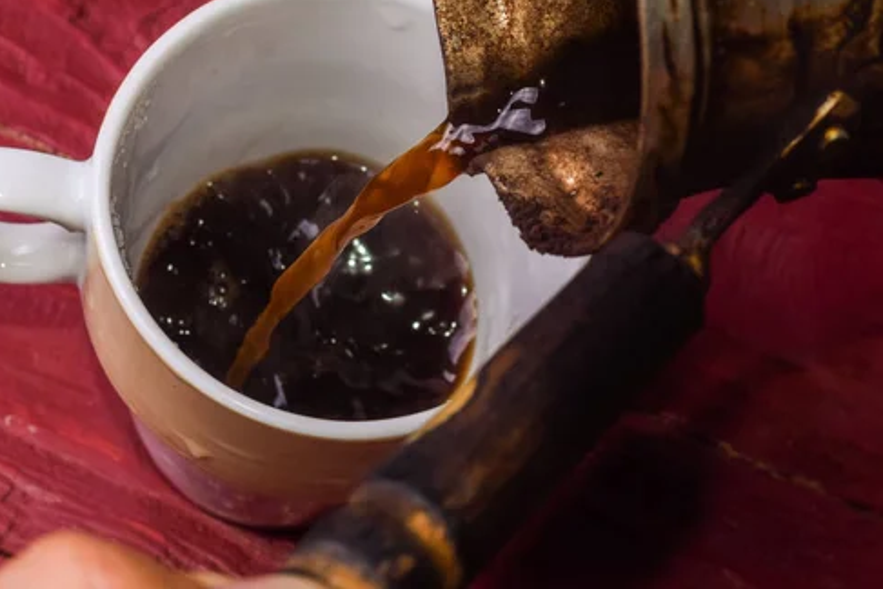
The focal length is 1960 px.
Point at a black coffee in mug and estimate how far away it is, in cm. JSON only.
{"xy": [342, 319], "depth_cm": 36.5}
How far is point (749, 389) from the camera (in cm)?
36.8
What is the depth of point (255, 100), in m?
0.360
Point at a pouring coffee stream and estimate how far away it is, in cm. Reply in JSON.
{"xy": [389, 197], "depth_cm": 33.6}
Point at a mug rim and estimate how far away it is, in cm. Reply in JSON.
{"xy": [106, 224], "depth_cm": 31.2}
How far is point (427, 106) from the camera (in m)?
0.359
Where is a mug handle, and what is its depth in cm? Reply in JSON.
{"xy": [13, 197], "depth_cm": 31.2}
